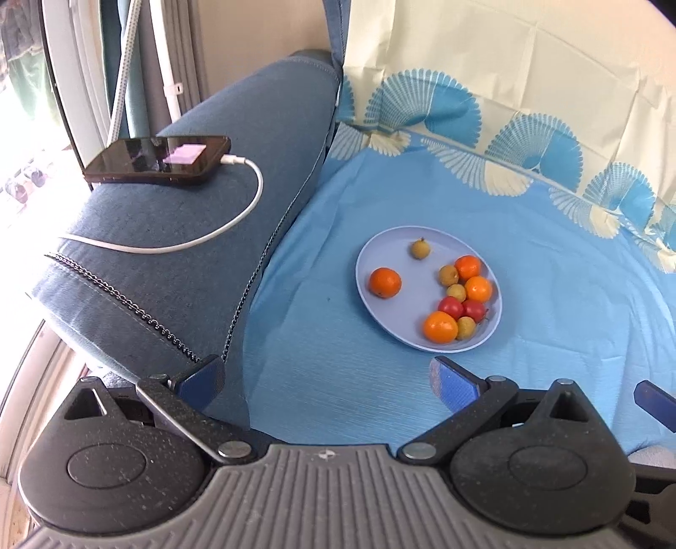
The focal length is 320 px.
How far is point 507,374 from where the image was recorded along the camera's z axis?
31.8cm

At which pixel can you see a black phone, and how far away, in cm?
(157, 159), 25.1 cm

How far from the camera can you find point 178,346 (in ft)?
0.691

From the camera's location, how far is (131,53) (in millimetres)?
410

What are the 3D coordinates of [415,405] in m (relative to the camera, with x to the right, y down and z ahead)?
(0.087, 0.125, 0.296)

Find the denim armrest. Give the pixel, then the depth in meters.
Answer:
[190,262], 0.229 meters

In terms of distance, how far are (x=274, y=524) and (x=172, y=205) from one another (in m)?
0.256

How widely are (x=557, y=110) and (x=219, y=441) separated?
0.787 m

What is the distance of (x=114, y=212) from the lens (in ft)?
0.706

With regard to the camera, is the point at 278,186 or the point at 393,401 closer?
the point at 393,401

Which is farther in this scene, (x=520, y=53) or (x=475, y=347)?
(x=520, y=53)

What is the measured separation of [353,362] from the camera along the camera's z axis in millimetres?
321

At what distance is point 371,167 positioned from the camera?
0.538 meters

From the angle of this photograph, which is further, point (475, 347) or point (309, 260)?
point (309, 260)

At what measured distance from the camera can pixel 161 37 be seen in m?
0.455

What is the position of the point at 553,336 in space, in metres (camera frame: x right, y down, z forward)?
(0.312, 0.076, 0.352)

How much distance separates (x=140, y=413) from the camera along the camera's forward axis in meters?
0.079

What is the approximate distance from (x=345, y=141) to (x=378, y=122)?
0.303 ft

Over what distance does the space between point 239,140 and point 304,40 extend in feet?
1.995
